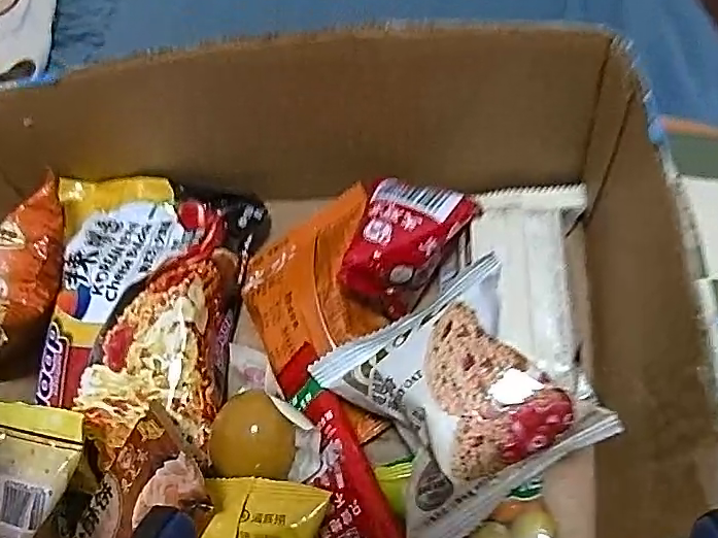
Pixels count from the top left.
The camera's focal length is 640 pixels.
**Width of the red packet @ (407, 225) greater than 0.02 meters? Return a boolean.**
True

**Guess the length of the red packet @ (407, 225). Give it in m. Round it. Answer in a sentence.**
It measures roughly 0.06 meters.

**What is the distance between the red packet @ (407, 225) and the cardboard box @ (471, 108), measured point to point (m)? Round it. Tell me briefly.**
Somewhere around 0.06 meters.

